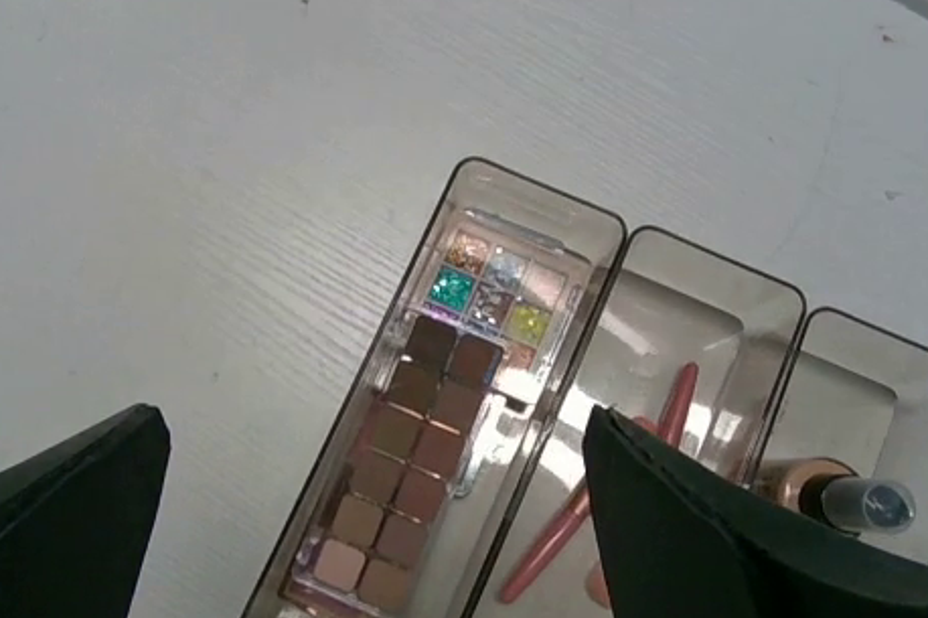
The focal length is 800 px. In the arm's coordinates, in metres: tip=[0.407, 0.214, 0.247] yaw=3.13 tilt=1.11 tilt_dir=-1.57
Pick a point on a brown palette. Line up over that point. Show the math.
Brown palette: pixel (414, 438)
Spot straight below the gripper: (402, 477)
Gap right in the image ~ 0.005 m
Gap up in the image ~ 0.017 m
Image right, in the arm's axes = (cos(yaw), sin(yaw)) = (cos(3.13), sin(3.13)) = (-1.000, 0.012)
Image up, in the arm's axes = (-sin(yaw), cos(yaw)) = (-0.012, -1.000)
Move = gap right * image right + gap up * image up = 0.005 * (-1.000, 0.012) + 0.017 * (-0.012, -1.000) = (-0.005, -0.017) m
Goal = tip + move = (0.407, 0.214) + (-0.005, -0.017) = (0.402, 0.197) m
Distance to move = sqrt((-0.005)**2 + (-0.017)**2) = 0.018 m
Lined up before the move (within 0.02 m)? 0.018 < 0.02, so yes
